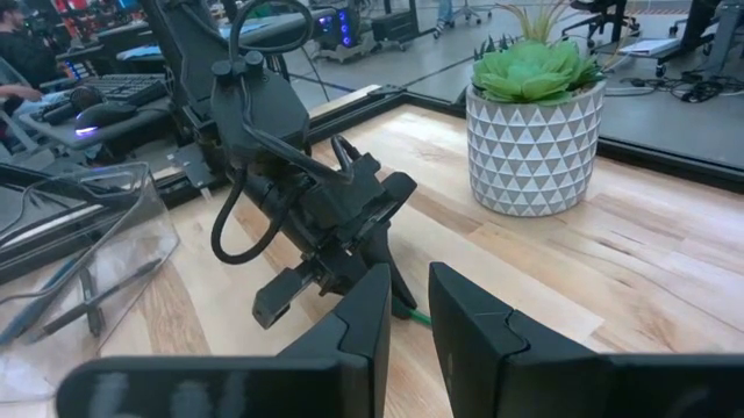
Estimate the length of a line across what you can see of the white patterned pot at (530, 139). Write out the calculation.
Actual size ≈ 12.3 cm
Opposite edges: (469, 152), (595, 148)
Size in the image = √((595 - 469)² + (152 - 148)²) = 126 px
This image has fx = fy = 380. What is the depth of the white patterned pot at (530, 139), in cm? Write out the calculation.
Depth = focal length · actual size / size in the image = 380 · 12.3 / 126 = 37.1 cm
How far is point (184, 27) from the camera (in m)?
0.308
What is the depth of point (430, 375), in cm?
28.2
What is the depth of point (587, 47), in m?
3.234
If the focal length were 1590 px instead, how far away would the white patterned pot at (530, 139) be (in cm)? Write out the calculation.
Depth = focal length · actual size / size in the image = 1590 · 12.3 / 126 = 155.2 cm
